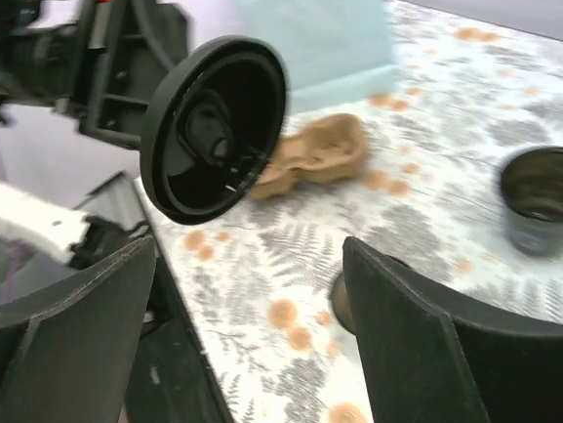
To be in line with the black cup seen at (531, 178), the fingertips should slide twelve inches to the right.
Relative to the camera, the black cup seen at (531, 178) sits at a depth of sixteen inches.
